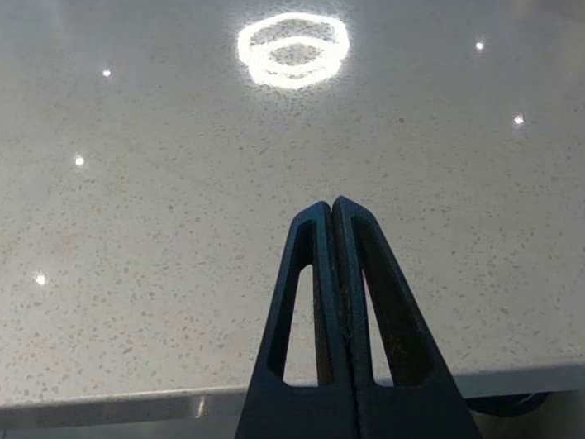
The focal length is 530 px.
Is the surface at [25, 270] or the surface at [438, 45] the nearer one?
the surface at [25, 270]

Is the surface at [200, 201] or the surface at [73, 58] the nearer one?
the surface at [200, 201]

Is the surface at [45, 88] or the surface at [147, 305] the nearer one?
the surface at [147, 305]

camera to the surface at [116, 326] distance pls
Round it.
32 centimetres

